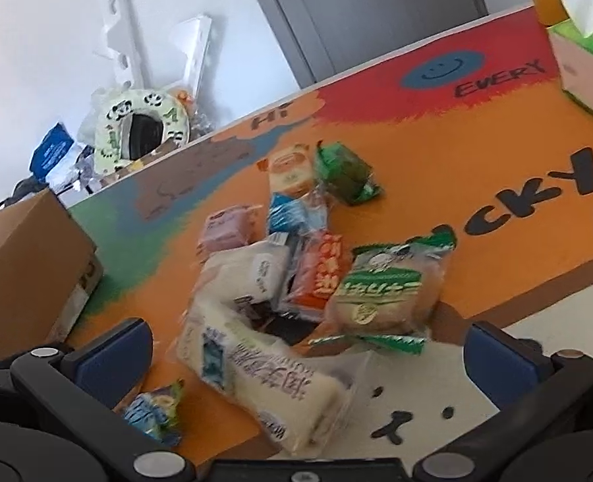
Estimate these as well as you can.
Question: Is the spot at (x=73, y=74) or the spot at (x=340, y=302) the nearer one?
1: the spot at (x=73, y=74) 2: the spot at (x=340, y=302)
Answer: 2

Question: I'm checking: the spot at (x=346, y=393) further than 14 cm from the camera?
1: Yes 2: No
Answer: 1

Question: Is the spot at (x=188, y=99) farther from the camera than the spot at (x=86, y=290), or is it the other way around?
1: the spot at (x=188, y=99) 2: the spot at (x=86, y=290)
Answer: 1

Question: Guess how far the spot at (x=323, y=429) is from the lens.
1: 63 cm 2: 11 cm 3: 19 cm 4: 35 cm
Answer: 3

